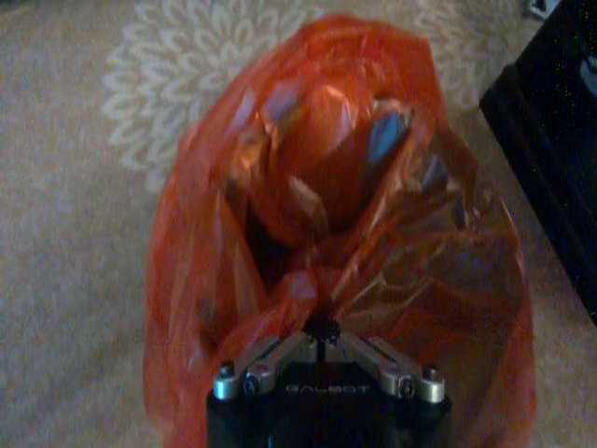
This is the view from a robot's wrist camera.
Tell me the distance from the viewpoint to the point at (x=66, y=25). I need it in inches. The camera is 20.9 in from the point at (x=66, y=25).
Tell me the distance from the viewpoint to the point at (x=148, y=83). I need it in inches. The camera is 20.4 in from the point at (x=148, y=83).
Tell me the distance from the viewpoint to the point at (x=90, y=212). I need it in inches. The camera is 17.4 in from the point at (x=90, y=212).
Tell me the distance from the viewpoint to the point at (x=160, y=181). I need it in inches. The camera is 18.5 in from the point at (x=160, y=181).
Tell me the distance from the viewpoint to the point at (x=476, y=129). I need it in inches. The camera is 22.7 in from the point at (x=476, y=129).
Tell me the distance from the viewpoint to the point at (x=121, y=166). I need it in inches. The camera is 18.4 in from the point at (x=121, y=166).
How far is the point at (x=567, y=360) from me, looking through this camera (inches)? Looks like 18.3 in.
